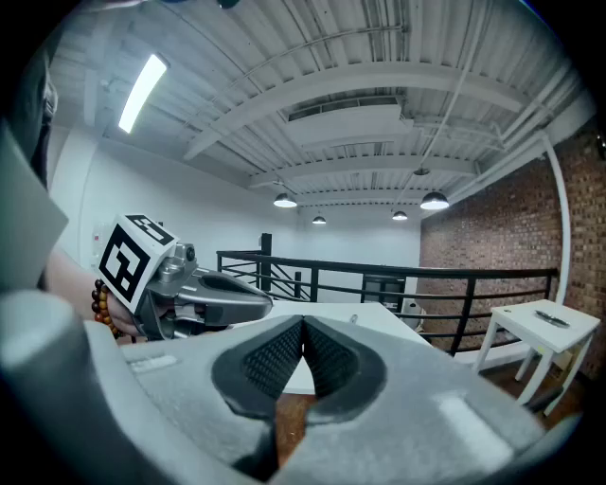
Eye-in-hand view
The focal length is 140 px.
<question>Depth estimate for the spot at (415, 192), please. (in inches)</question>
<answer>159.2</answer>
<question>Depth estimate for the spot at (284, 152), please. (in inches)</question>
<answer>111.3</answer>
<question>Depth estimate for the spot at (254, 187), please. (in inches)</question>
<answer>154.8</answer>
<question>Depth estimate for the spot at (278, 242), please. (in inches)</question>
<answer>222.4</answer>
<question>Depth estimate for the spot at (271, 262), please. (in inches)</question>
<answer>60.5</answer>
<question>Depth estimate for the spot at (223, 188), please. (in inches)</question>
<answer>128.4</answer>
